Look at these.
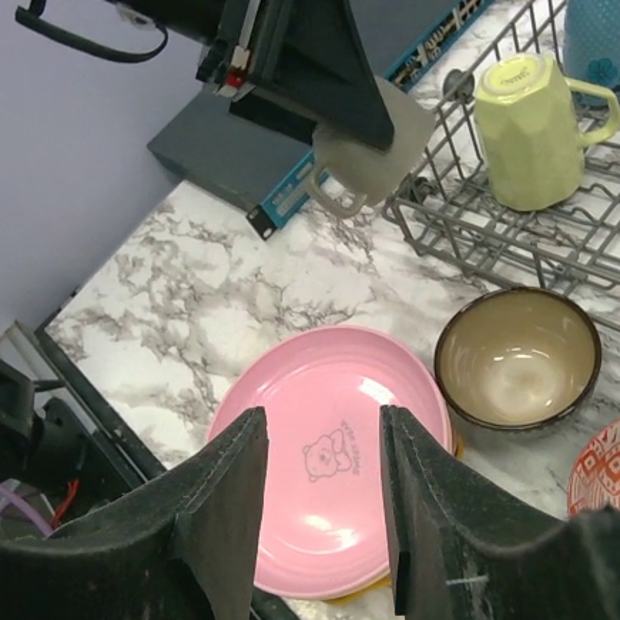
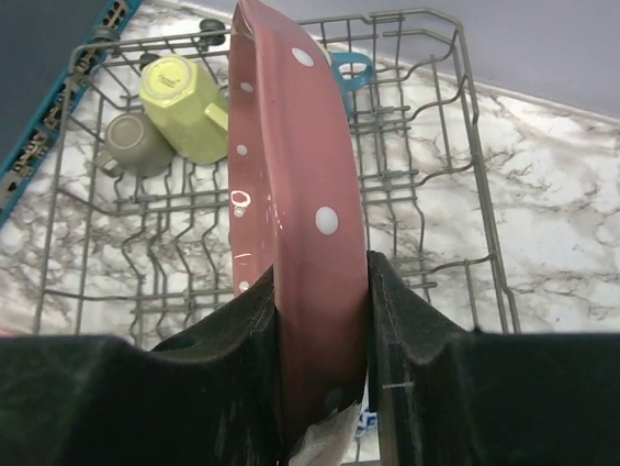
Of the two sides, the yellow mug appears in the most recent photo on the left.
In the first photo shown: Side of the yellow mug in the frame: right.
